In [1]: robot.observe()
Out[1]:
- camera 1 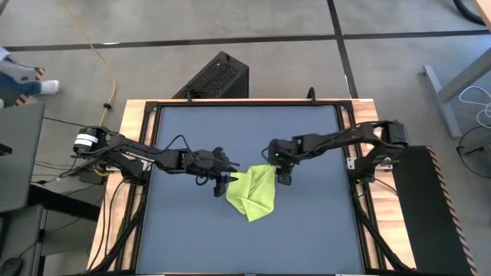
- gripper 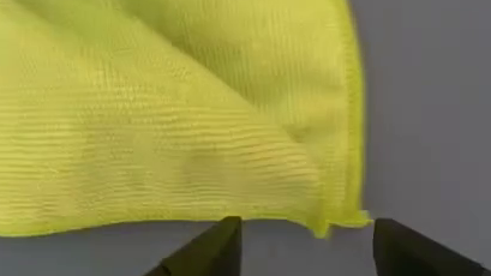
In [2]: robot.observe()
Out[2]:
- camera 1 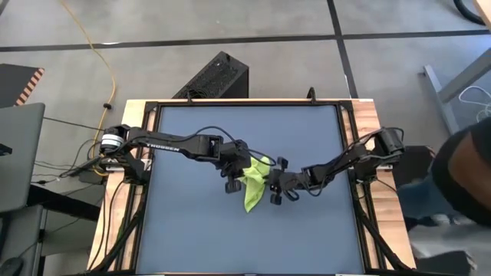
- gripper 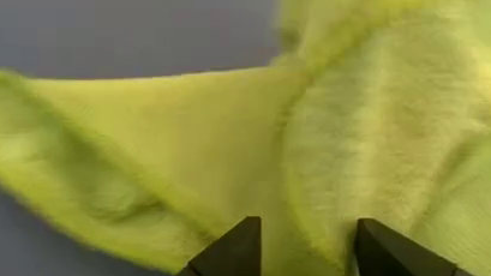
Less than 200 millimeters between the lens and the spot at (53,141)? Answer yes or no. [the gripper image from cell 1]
yes

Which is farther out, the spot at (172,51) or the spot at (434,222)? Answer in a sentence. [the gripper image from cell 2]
Between the spot at (434,222) and the spot at (172,51), the one that lies farther from the camera is the spot at (172,51).

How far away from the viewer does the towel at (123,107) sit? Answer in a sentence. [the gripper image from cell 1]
The range from the camera to the towel at (123,107) is 107 millimeters.

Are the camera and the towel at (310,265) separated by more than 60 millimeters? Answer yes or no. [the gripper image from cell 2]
yes

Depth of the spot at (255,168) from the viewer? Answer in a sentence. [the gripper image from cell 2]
The picture puts the spot at (255,168) at a depth of 133 millimeters.

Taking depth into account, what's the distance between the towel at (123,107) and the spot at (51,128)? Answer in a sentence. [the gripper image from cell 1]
distance from the towel at (123,107) to the spot at (51,128) is roughly 22 millimeters

